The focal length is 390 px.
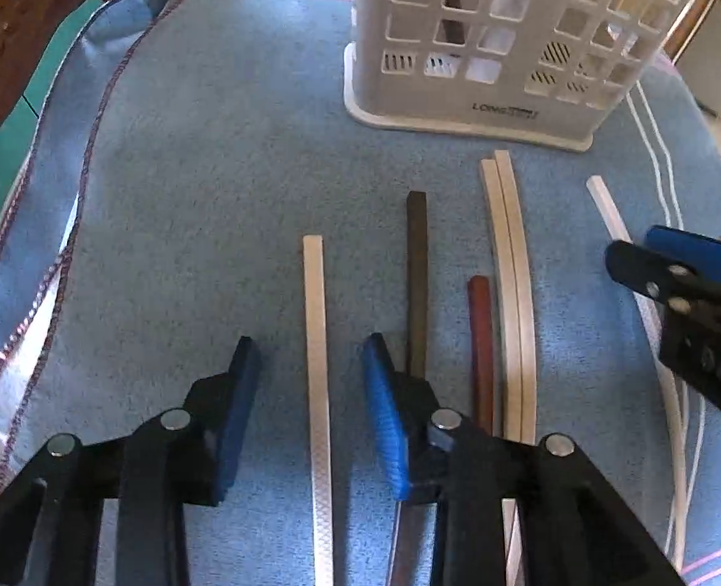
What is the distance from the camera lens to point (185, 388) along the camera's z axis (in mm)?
115

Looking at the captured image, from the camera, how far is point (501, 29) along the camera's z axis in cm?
10.7

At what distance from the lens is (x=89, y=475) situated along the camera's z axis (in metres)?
0.060

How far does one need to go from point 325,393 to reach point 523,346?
0.236 ft

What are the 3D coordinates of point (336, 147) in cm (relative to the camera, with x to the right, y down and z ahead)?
(-0.9, -6.0, 15.0)

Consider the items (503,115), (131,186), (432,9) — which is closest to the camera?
(432,9)

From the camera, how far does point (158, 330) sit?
117mm

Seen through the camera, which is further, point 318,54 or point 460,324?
point 318,54

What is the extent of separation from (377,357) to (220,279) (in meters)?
0.060

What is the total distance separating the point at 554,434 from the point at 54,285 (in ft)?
0.518

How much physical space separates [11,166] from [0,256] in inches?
28.19

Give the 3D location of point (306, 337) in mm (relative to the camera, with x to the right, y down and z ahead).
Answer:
(-18, 15, 126)

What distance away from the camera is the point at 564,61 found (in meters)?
0.117

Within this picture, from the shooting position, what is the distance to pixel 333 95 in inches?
6.21

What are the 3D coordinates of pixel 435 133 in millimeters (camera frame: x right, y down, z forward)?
(35, -70, 159)

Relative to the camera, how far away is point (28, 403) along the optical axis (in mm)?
93

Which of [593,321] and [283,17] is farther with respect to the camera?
[283,17]

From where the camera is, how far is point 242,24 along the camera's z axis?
0.160 m

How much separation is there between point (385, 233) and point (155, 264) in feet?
0.278

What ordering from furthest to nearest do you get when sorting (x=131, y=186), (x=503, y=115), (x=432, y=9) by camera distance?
(x=503, y=115)
(x=131, y=186)
(x=432, y=9)

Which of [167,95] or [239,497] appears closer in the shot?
[239,497]

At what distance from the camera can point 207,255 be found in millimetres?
128

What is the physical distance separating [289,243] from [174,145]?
64 millimetres
